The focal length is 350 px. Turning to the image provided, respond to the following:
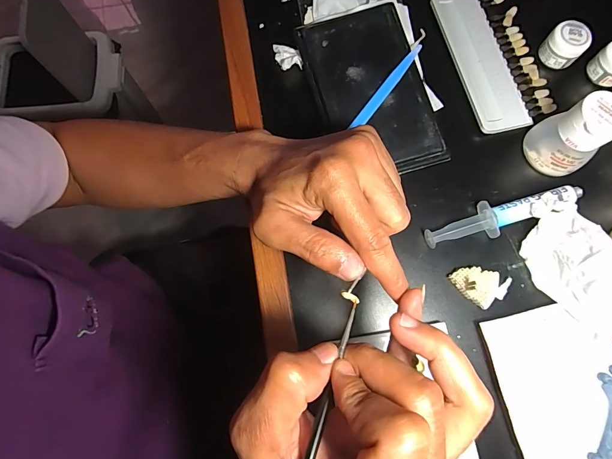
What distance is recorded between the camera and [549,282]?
10.63 inches

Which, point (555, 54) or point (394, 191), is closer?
point (394, 191)

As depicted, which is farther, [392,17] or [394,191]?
[392,17]

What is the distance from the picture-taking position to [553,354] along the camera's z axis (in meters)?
0.261

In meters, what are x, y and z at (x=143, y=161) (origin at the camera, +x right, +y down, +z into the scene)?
(-0.133, -0.056, 0.291)

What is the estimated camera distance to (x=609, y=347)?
0.841 feet

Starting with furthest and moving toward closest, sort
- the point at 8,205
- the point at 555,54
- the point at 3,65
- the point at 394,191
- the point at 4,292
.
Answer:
the point at 3,65, the point at 555,54, the point at 8,205, the point at 4,292, the point at 394,191

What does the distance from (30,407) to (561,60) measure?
490 millimetres

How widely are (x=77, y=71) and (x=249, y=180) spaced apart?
84.4 cm

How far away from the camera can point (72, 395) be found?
0.265 m

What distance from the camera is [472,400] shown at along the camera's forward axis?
0.148 meters

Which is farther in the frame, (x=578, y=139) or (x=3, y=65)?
(x=3, y=65)

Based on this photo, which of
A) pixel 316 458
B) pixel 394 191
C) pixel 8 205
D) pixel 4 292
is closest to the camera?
pixel 316 458

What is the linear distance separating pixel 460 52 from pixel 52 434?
43.5cm

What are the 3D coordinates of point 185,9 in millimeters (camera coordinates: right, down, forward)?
(-466, -856, 1360)

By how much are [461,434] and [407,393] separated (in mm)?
32

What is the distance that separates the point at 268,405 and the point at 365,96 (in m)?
0.247

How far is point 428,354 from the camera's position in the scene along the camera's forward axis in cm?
15.7

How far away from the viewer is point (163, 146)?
286 mm

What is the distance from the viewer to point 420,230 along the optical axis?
29.3 cm

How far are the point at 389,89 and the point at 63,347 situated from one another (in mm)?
327

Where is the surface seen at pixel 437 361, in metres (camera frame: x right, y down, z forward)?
(0.058, 0.058, 0.155)

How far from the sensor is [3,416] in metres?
0.204
